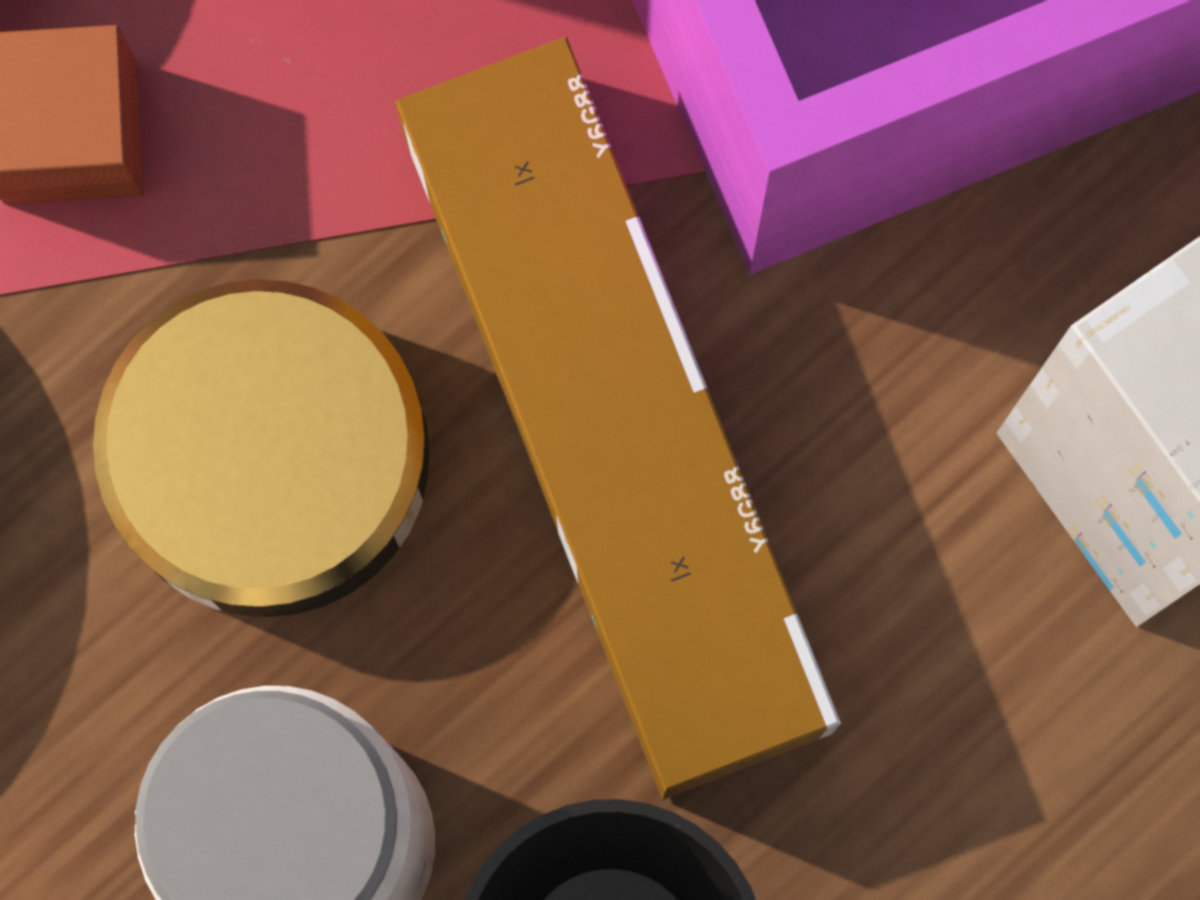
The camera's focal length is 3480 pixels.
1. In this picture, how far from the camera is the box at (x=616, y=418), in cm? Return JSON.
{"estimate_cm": 88.4}
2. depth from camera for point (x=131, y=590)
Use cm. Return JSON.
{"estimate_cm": 91.8}
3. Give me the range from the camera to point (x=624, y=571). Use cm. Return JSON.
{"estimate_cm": 87.8}
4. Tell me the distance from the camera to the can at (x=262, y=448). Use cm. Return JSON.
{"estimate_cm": 88.8}
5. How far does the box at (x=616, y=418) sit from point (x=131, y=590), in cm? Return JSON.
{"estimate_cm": 14.0}
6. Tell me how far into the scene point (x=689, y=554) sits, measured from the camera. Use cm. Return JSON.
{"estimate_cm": 87.9}
